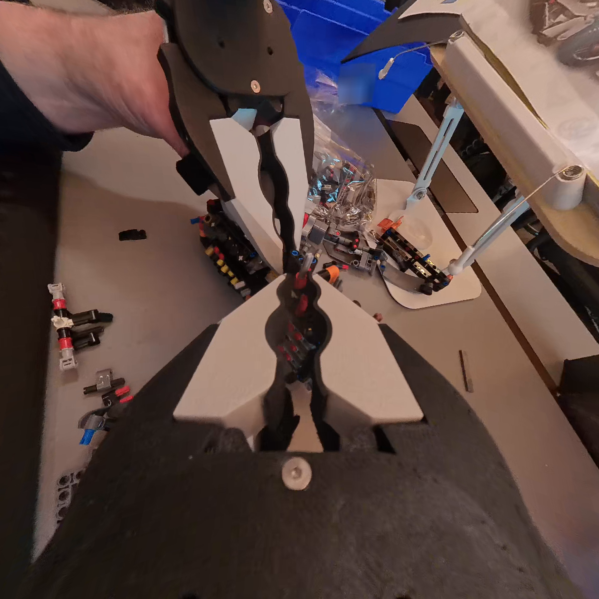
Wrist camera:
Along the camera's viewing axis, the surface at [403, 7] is 0.391 m out.
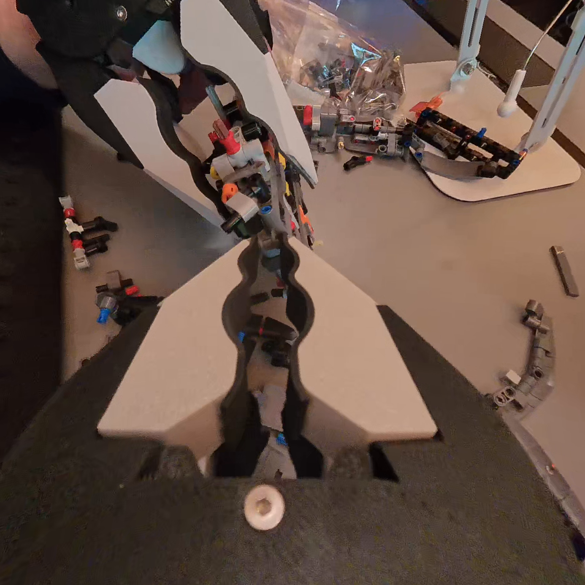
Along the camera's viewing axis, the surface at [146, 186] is 0.282 m out.
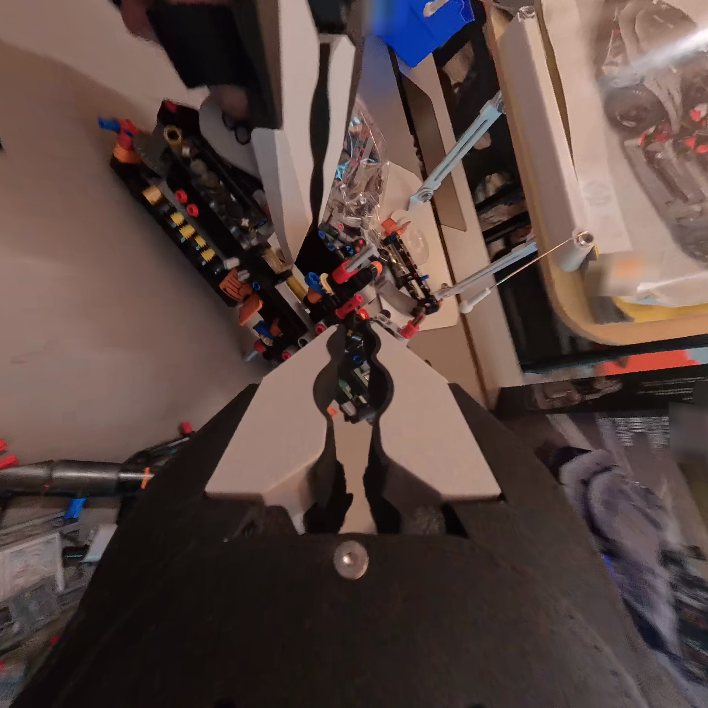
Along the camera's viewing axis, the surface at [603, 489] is 0.355 m out.
